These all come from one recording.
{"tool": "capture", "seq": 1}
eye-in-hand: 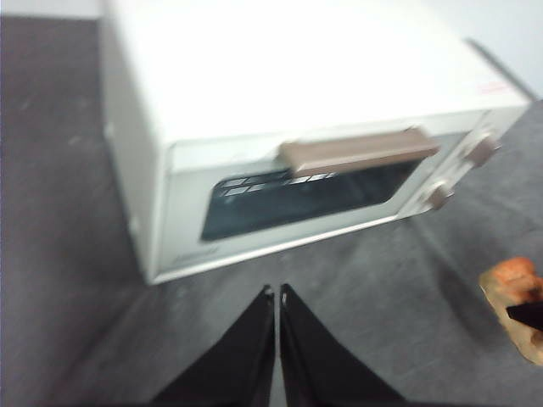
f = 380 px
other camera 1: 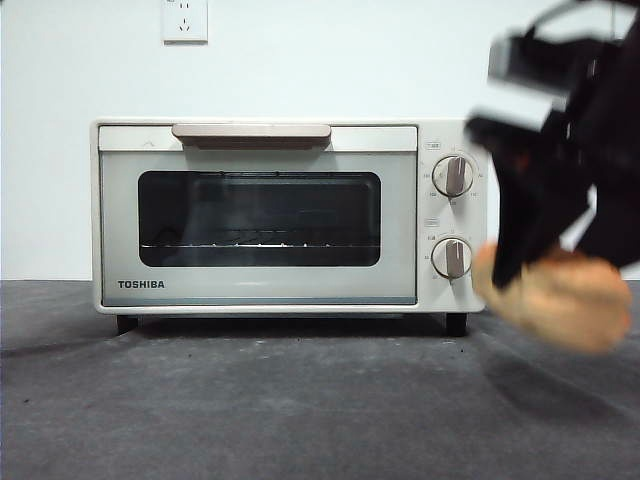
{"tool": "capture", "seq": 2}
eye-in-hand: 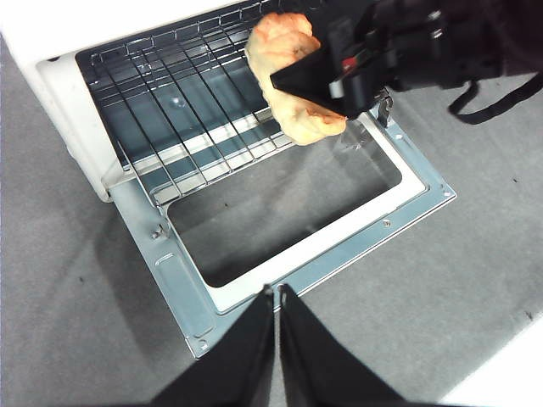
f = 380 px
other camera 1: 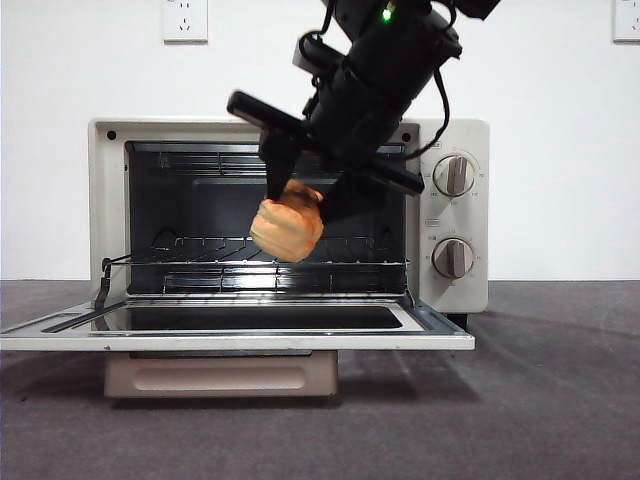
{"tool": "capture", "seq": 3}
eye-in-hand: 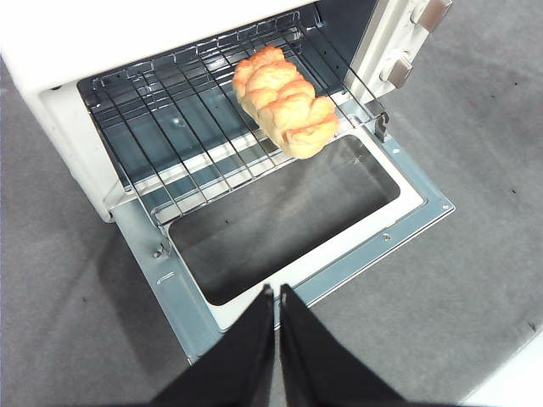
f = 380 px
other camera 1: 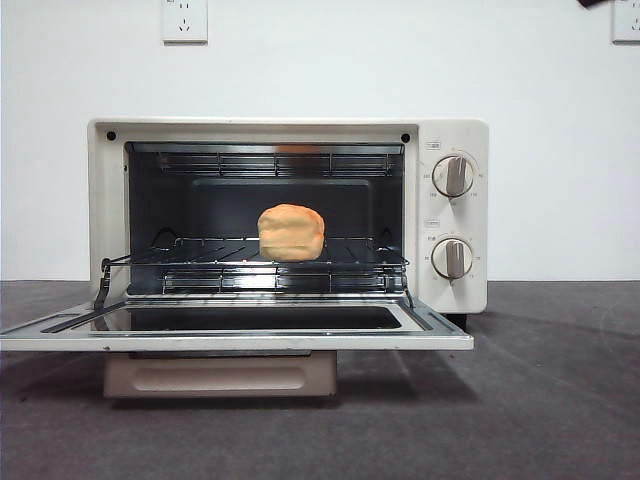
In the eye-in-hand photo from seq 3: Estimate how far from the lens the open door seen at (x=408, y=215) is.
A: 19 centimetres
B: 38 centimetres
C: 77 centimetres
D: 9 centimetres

B

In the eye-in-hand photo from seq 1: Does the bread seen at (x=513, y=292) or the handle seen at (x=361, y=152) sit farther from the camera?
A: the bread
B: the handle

A

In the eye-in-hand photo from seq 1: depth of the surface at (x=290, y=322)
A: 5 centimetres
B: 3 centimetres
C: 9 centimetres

C

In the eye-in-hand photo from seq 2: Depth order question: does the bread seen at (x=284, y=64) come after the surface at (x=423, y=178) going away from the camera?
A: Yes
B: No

B

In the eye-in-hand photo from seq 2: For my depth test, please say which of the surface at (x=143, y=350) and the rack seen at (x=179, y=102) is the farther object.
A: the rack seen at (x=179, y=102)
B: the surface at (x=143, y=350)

A

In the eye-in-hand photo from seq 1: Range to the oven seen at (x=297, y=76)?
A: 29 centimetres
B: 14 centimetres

A

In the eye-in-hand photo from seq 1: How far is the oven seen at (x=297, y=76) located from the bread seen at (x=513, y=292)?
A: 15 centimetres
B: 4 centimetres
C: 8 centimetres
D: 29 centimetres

D

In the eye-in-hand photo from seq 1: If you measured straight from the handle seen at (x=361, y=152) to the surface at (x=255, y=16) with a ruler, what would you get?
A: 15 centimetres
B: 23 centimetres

A

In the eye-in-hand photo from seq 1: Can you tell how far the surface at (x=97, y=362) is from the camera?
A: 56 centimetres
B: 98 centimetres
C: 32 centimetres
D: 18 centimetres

C

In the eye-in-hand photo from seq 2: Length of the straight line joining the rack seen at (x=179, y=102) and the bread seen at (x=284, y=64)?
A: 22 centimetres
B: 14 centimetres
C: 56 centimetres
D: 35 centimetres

B

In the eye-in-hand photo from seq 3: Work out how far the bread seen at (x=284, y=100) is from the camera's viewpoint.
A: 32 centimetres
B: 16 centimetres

A

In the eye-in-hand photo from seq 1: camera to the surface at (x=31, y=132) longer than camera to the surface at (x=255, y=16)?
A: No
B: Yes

B

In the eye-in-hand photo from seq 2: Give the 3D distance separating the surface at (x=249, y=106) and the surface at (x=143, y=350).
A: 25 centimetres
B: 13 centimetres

A

